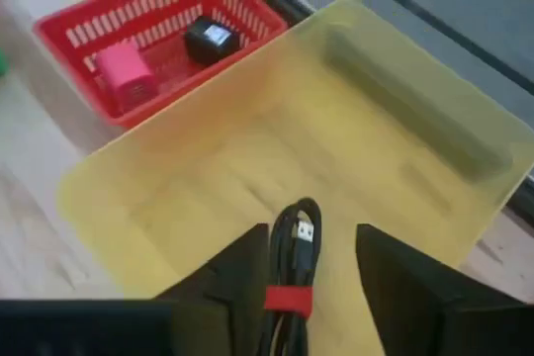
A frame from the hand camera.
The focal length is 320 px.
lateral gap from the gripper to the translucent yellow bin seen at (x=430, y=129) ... Right by 4.5 in
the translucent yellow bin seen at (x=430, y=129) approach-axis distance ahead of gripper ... 6.8 in
